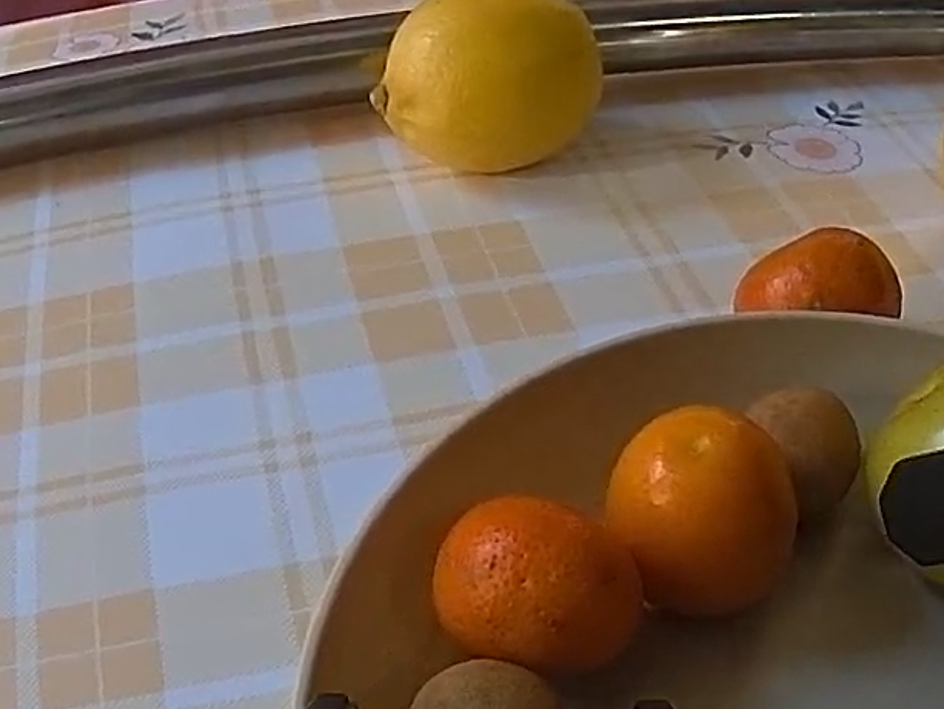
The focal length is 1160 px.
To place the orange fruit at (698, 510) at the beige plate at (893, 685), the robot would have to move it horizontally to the right in the image.
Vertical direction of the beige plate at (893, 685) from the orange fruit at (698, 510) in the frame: down
